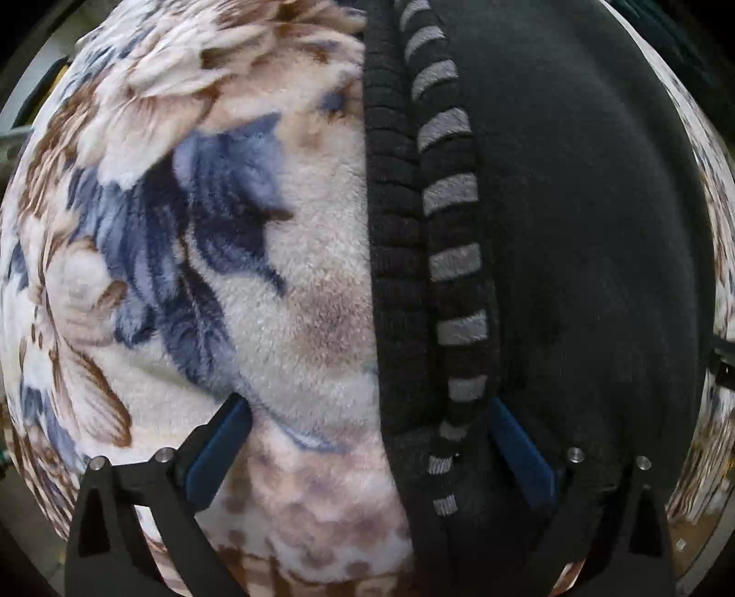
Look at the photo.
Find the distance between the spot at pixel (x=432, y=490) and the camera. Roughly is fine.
About 3 inches.
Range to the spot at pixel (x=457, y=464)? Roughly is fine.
About 3 inches.
